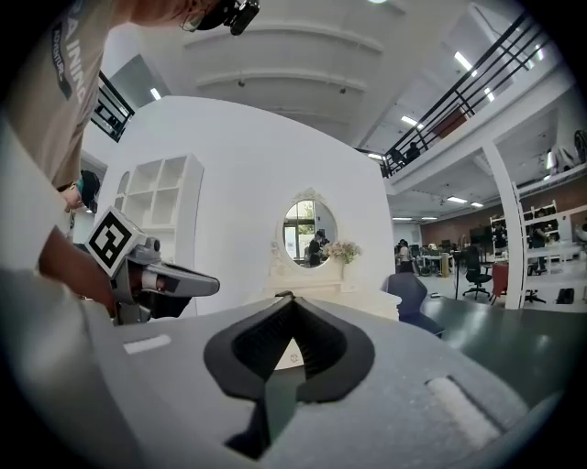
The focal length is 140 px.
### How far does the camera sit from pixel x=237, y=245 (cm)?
106.1 cm

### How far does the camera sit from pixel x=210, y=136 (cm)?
118.9 cm

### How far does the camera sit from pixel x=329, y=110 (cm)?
354.1 cm

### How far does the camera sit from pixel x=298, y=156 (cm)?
120.3 cm

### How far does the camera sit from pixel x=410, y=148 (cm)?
237.1 cm

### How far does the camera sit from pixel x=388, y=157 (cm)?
326.1 cm

